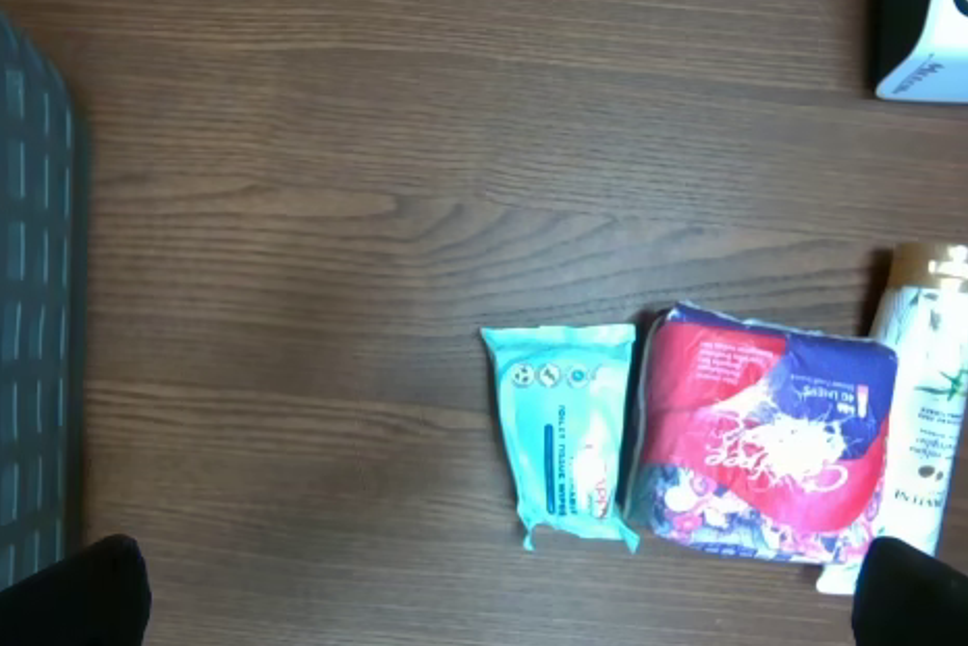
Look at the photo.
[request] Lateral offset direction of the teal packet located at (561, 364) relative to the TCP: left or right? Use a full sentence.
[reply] To grasp the teal packet, the jaws have to slide right.
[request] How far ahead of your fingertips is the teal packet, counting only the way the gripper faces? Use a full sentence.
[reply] In the pointing direction, the distance still to close between the jaws and the teal packet is 26.4 cm.
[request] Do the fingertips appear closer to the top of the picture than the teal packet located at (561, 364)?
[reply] No.
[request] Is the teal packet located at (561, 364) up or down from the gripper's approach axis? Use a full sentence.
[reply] For pointing at the teal packet located at (561, 364), the required vertical shift in the gripper's frame is down.
